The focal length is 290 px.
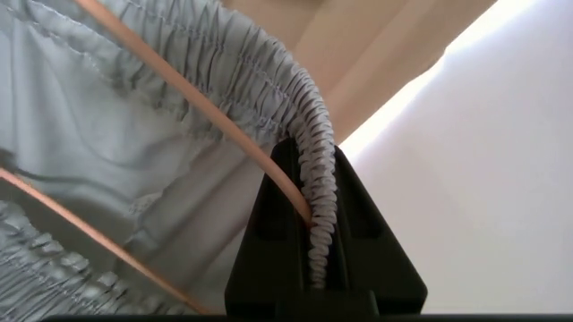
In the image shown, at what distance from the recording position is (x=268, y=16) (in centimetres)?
69.0
